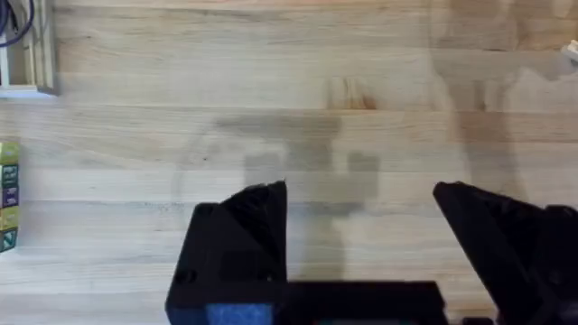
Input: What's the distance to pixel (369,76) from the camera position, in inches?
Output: 19.0 inches.
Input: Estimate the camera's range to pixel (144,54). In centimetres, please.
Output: 47.0 centimetres.
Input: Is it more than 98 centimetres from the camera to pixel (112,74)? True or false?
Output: False.
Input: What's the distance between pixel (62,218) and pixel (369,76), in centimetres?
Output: 49.6 centimetres.
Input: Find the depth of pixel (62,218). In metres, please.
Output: 0.481 metres.
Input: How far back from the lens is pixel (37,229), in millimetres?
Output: 481 millimetres.
